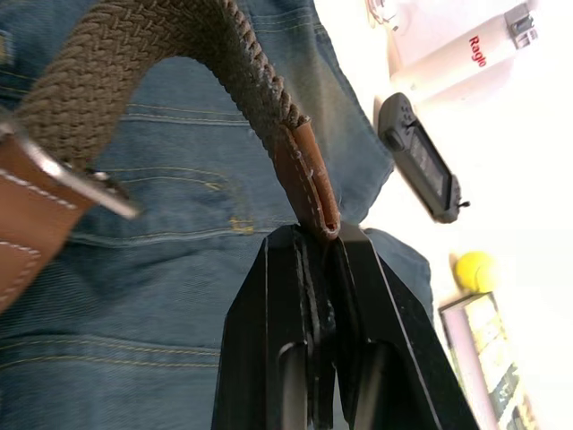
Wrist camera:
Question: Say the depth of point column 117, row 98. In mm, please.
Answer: 94 millimetres.

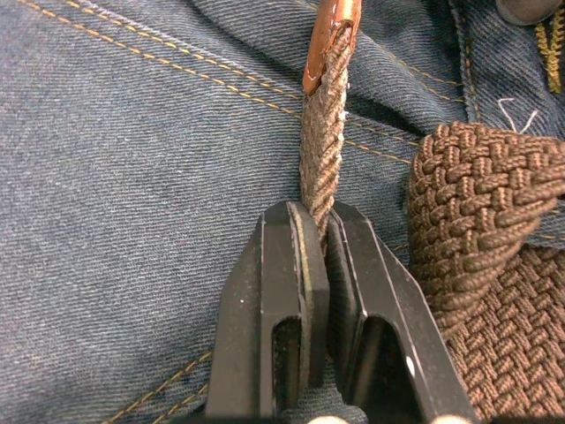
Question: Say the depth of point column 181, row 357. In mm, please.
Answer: 87 millimetres.

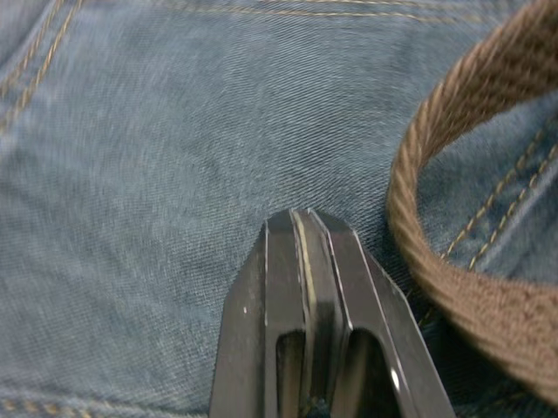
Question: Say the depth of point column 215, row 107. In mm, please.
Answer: 119 millimetres.

